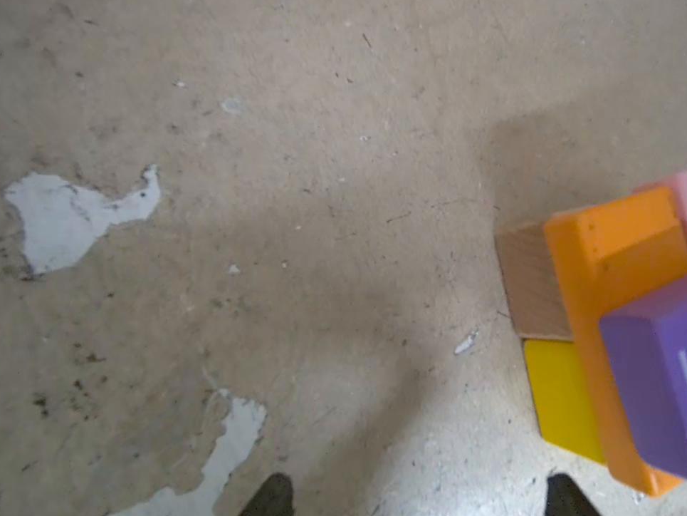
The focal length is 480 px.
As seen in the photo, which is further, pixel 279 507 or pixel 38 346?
pixel 38 346

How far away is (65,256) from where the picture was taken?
119mm

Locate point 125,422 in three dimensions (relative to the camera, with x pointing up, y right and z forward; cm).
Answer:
(-3.4, -4.7, 11.8)

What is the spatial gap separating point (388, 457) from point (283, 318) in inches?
1.72

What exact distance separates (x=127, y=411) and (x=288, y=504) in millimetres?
45

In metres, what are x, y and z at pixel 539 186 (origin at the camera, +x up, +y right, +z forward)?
(0.021, 0.063, 0.145)

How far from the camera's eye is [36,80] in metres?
0.121

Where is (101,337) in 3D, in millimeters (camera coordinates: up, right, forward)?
(-16, -53, 118)

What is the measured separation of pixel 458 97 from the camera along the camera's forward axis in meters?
0.142

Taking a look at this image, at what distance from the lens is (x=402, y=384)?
0.130 m

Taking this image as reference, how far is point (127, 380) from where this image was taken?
0.389 ft

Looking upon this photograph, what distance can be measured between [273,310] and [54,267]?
0.048 meters

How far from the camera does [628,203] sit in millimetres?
98

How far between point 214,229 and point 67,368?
0.041m

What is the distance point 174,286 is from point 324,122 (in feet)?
0.179

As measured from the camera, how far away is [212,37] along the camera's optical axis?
0.130 meters

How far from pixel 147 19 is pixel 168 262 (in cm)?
5.8

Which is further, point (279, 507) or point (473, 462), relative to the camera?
point (473, 462)

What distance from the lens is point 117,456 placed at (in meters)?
0.117

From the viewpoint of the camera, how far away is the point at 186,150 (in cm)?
12.6
